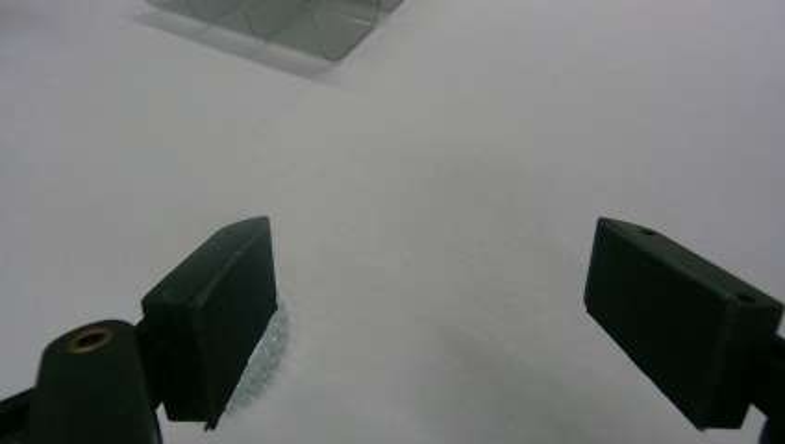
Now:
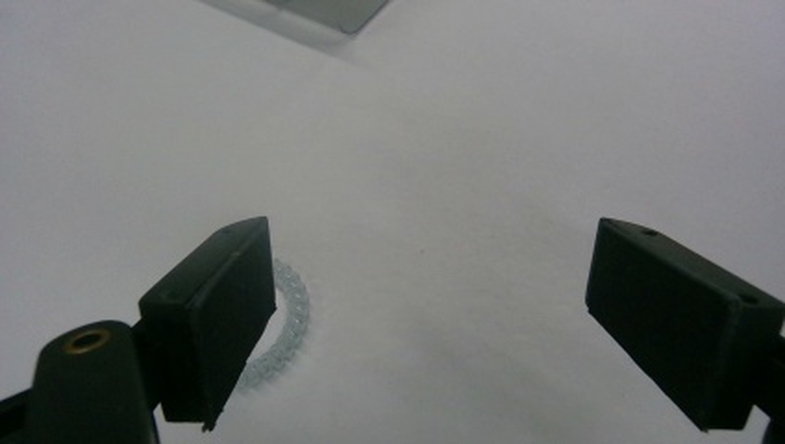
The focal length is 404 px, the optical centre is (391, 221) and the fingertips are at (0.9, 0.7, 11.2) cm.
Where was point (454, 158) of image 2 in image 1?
[439, 169]
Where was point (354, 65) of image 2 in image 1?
[339, 89]
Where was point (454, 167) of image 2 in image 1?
[440, 178]
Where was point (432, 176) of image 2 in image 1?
[417, 188]
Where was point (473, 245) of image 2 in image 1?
[460, 254]
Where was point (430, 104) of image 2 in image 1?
[415, 121]
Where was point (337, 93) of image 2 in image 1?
[322, 115]
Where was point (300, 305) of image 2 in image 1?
[278, 322]
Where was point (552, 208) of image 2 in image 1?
[541, 213]
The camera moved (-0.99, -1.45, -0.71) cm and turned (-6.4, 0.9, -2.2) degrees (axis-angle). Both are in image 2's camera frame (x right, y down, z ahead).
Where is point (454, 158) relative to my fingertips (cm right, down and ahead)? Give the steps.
Match in image 1: (439, 169)
Lens distortion: small
Without the rotation = (439, 169) rotated by (6.4, -0.9, 2.2) degrees = (436, 124)
Parallax in y = 124 - 158 = -34 px
Pixels from centre = 124 - 221 = -97 px
Depth = (focal length * move down - pixels from centre * move ahead) / parallax = (404 * (-1.45) - (-97) * (-0.71)) / (-34) = (-585.8 - 68.87) / (-34) = -654.67 / (-34) = 19.3 cm
Right of the camera = (x - centre x) * depth / focal length = (454 - 391) * 19.3 / 404 = 3.0 cm
Down from the camera = (y - centre y) * depth / focal length = (158 - 221) * 19.3 / 404 = -3.0 cm
From the fingertips = (right, down, depth) - fingertips = (3.0, -3.0, 19.3) - (0.9, 0.7, 11.2) = (2.1, -3.7, 8.1) cm
Between the fingers? no
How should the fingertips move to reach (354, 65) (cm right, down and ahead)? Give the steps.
Match in image 1: (339, 89)
Lens distortion: small
Without the rotation = (339, 89) rotated by (6.4, -0.9, 2.2) degrees = (336, 34)
Parallax in y = 34 - 65 = -31 px
Pixels from centre = 34 - 221 = -187 px
Depth = (focal length * move down - pixels from centre * move ahead) / parallax = (404 * (-1.45) - (-187) * (-0.71)) / (-31) = (-585.8 - 132.77) / (-31) = -718.57 / (-31) = 23.2 cm
Right of the camera = (x - centre x) * depth / focal length = (354 - 391) * 23.2 / 404 = -2.1 cm
Down from the camera = (y - centre y) * depth / focal length = (65 - 221) * 23.2 / 404 = -9.0 cm
From the fingertips = (right, down, depth) - fingertips = (-2.1, -9.0, 23.2) - (0.9, 0.7, 11.2) = (-3.0, -9.7, 12.0) cm
Between the fingers? no
